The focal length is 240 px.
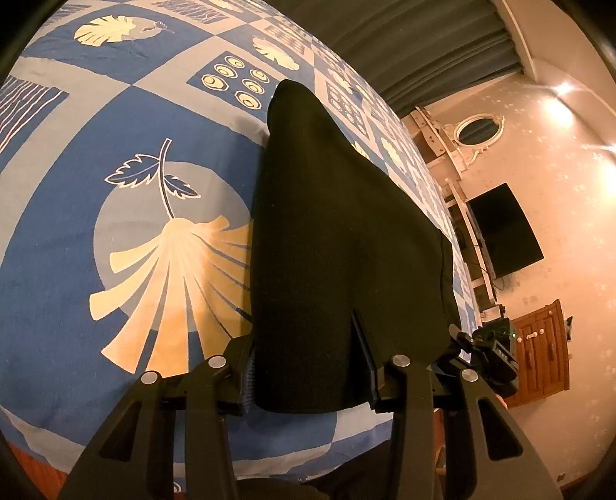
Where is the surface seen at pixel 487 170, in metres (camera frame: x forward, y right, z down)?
(1.819, 1.876, -0.912)

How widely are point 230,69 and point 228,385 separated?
12.74 inches

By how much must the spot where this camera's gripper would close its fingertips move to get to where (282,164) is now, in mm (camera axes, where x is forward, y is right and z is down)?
(10, -17, -94)

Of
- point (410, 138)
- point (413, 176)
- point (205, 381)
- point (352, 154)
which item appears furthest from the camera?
point (410, 138)

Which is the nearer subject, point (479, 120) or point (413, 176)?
point (413, 176)

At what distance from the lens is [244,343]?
0.091 metres

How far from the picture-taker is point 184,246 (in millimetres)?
118

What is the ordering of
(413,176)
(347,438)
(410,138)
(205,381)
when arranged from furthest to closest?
1. (410,138)
2. (413,176)
3. (347,438)
4. (205,381)

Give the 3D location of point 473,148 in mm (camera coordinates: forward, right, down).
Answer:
(1972, 1867, -1233)

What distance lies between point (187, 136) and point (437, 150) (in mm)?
2517

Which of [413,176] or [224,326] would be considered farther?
[413,176]

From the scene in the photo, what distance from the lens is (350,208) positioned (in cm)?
16.3

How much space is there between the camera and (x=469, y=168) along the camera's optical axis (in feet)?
6.542

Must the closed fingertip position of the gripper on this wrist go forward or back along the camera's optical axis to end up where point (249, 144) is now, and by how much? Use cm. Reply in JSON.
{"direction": "forward", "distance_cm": 5.7}

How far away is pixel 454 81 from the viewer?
193.4 centimetres

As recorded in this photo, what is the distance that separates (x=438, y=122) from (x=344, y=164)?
10.196 ft

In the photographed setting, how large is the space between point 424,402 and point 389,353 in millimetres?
30

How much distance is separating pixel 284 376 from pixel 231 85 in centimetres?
28.2

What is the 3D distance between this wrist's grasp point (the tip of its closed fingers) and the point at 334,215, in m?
0.063

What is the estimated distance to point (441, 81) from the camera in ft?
6.539

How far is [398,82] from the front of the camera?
7.050 ft

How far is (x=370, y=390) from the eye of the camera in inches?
2.74

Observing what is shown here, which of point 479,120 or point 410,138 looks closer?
point 410,138

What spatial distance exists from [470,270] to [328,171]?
188.1 centimetres

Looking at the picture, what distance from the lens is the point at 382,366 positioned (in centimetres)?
7.6

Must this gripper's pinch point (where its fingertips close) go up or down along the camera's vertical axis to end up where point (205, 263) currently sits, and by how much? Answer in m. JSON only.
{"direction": "up", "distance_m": 0.031}

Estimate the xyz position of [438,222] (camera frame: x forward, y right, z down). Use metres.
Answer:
(0.716, 0.445, -0.119)
